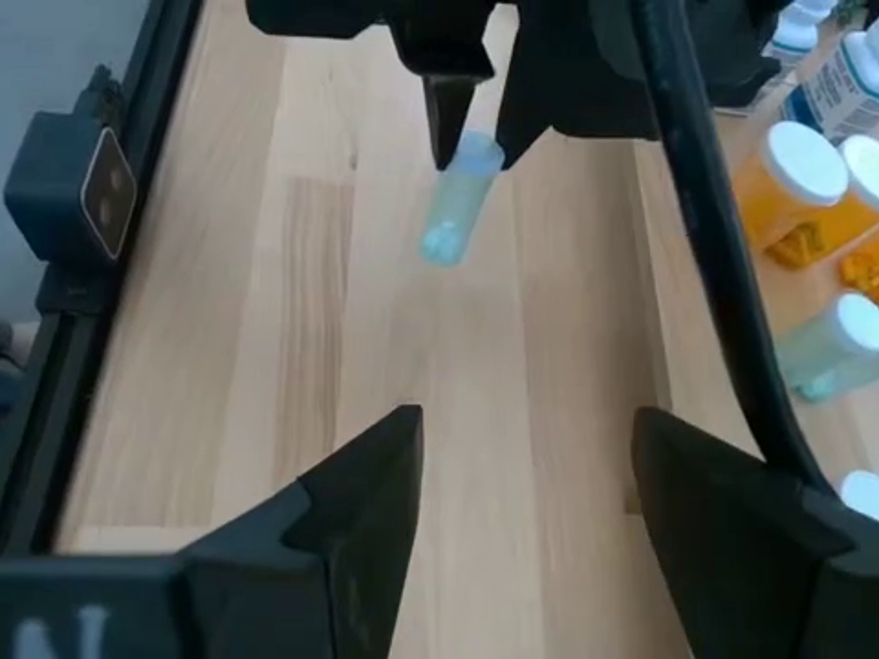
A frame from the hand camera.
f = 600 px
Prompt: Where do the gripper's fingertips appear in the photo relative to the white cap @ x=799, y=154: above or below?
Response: Below

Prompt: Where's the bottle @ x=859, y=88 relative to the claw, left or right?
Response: Right

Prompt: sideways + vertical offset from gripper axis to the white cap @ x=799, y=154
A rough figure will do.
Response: 14 cm to the right; 4 cm up

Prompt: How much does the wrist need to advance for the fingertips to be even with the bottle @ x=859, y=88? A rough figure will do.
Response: 29 cm

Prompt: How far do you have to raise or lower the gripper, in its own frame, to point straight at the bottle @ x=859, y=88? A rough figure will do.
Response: 7 cm up

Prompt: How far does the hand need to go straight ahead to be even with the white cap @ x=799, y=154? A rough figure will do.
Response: 19 cm

